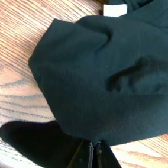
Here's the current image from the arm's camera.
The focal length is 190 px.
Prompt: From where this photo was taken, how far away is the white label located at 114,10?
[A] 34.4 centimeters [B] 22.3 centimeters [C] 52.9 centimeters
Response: [B]

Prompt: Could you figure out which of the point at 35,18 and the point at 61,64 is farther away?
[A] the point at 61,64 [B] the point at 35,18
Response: [B]

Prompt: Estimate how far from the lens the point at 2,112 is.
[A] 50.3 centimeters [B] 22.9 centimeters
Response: [B]

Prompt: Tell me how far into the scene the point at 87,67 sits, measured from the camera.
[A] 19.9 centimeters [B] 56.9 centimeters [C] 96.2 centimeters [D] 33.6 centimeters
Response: [A]

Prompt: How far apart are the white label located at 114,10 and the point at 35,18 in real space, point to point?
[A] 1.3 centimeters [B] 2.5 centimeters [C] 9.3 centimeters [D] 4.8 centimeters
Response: [C]

